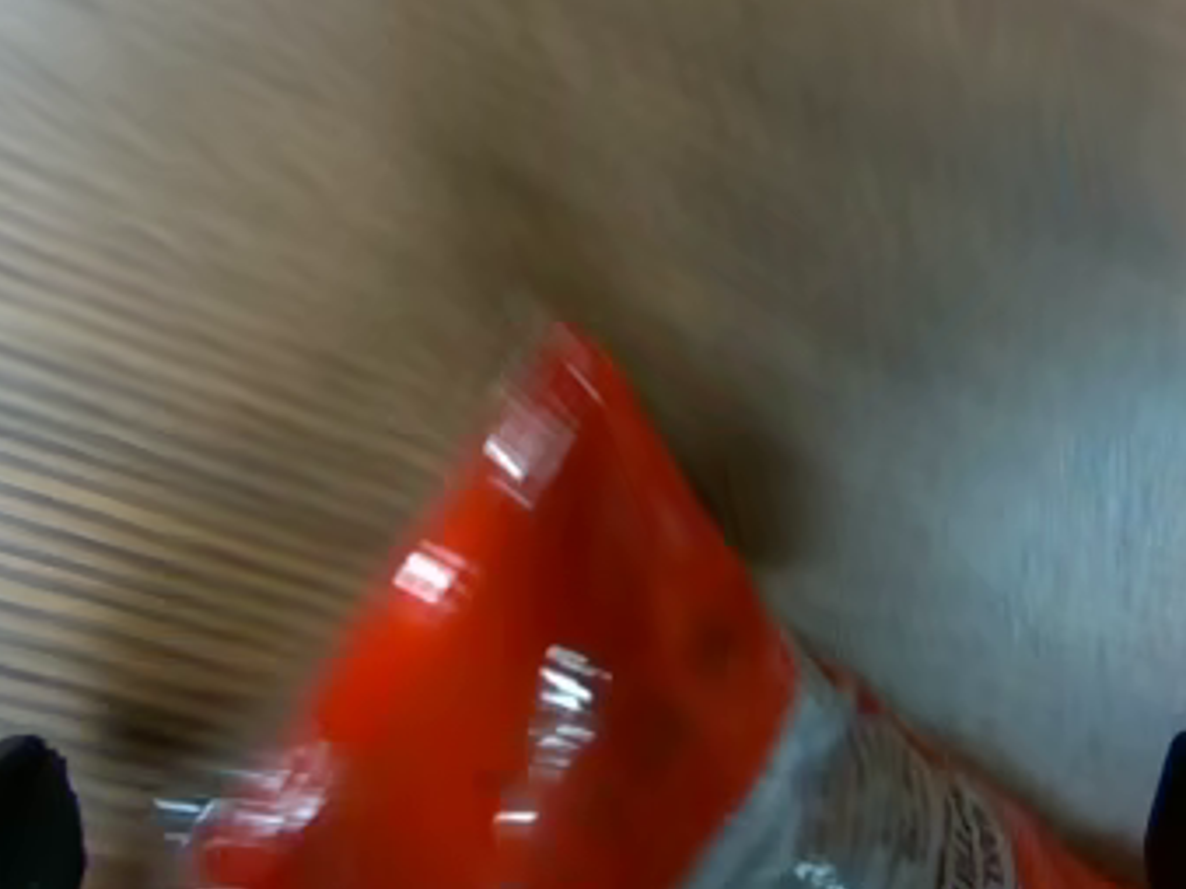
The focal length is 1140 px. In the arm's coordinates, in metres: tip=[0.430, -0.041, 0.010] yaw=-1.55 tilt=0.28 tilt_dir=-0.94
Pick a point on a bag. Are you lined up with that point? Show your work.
Bag: at (593, 813)
Where the gripper would land: (589, 756)
Error right in the image ≈ 0.000 m
Error up in the image ≈ -0.005 m
Image right, in the arm's axes = (cos(yaw), sin(yaw)) = (cos(-1.55), sin(-1.55)) = (0.021, -1.000)
Image up, in the arm's axes = (-sin(yaw), cos(yaw)) = (1.000, 0.021)
Move = error right × image right + error up × image up = 0.000 × (0.021, -1.000) + (-0.005) × (1.000, 0.021) = (-0.005, 0.000) m
Target = tip + move = (0.430, -0.041) + (-0.005, 0.000) = (0.425, -0.041) m
Length of the move = √((-0.005)² + 0.000²) = 0.005 m
Lined up (within 0.02 m)? 0.005 < 0.02, so yes
